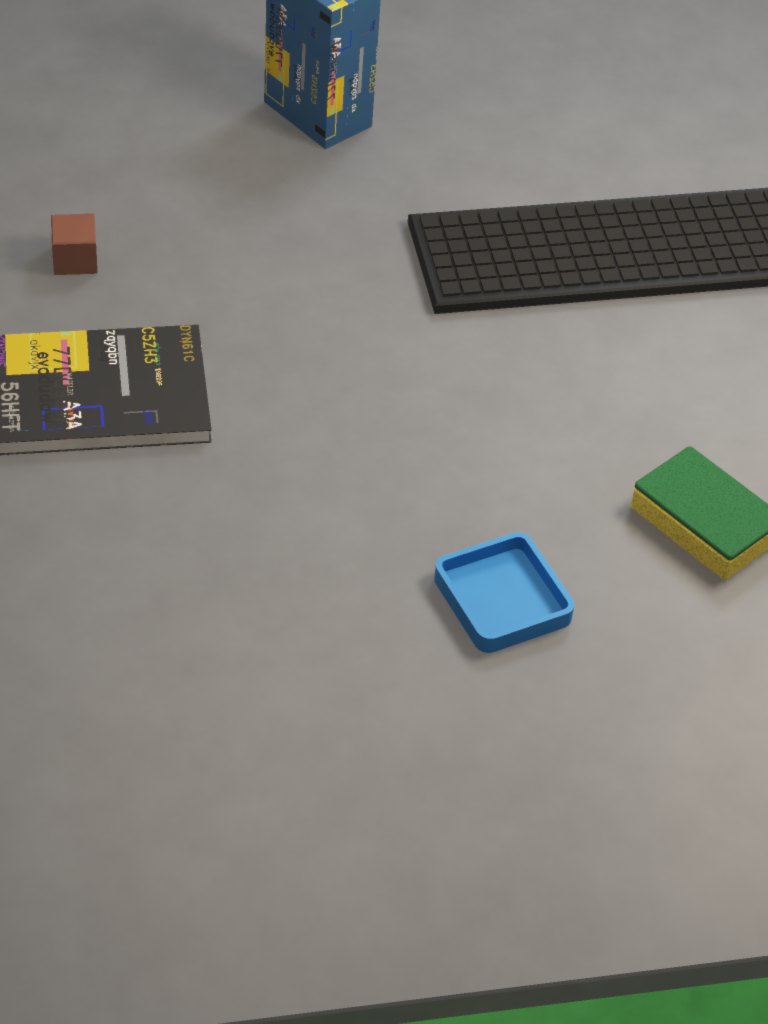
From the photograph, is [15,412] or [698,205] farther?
[698,205]

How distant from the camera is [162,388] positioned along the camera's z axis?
185.0cm

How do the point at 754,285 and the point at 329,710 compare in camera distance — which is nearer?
the point at 329,710

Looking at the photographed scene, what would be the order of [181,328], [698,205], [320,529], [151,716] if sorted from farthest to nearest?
[698,205] > [181,328] > [320,529] > [151,716]

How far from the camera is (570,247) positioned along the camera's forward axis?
201.0 cm

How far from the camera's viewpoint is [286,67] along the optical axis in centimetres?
209.5

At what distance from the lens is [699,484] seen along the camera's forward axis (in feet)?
5.867

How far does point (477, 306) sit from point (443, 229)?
0.339ft

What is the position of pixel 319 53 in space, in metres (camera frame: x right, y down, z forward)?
(-0.062, -0.438, 2.040)

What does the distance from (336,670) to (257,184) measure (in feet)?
1.968

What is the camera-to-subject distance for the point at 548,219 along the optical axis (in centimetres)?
203.6

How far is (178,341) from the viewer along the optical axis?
74.44 inches

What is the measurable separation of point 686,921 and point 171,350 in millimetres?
689

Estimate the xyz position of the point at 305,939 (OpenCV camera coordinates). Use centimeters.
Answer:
(-5.5, 30.2, 150.7)

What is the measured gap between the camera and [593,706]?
65.45 inches

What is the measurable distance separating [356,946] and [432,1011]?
7.0 centimetres

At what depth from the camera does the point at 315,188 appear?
207.0 centimetres
